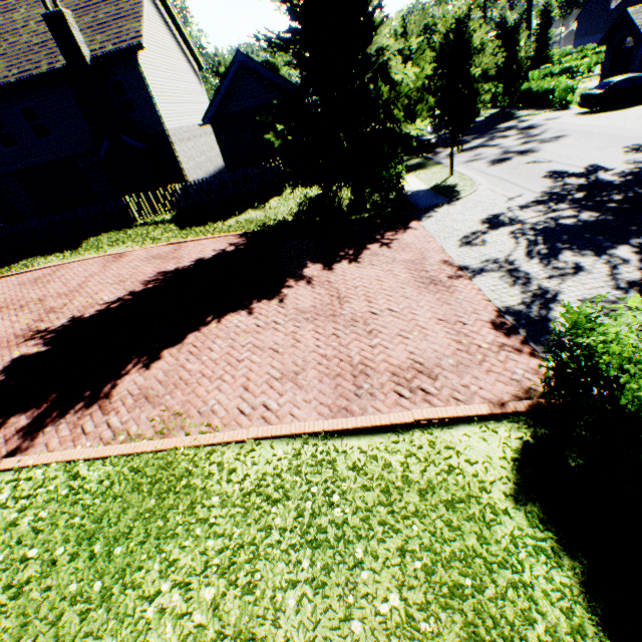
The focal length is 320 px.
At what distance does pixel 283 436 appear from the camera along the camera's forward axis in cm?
482

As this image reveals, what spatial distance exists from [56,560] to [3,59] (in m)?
24.3

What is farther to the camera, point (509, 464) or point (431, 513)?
point (509, 464)

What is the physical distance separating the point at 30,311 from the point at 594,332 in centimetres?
1333

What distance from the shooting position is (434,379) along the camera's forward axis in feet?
18.0

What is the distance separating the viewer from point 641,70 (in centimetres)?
2784

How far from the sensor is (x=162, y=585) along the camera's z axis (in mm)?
3395

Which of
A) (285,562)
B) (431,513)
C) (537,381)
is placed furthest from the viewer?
(537,381)

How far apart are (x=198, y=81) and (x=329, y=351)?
26328mm

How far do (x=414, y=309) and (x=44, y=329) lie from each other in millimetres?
9517

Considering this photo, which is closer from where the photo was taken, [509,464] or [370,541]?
[370,541]

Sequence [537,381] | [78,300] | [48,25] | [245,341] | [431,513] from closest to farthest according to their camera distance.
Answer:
[431,513]
[537,381]
[245,341]
[78,300]
[48,25]

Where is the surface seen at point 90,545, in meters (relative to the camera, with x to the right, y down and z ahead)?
(-2.72, 2.65, 3.80)

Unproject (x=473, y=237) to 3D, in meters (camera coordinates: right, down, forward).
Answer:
(4.74, -2.60, 9.95)

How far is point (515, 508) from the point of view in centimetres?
370

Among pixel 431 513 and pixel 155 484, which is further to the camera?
pixel 155 484

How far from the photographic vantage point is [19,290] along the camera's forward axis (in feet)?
37.9

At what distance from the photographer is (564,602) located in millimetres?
2994

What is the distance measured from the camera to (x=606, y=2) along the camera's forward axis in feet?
205

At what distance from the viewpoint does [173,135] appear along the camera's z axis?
1764 centimetres

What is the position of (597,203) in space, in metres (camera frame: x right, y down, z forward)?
(8.68, -3.70, 10.08)

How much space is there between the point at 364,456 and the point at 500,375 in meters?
2.76

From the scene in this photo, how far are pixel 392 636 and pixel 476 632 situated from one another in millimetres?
742
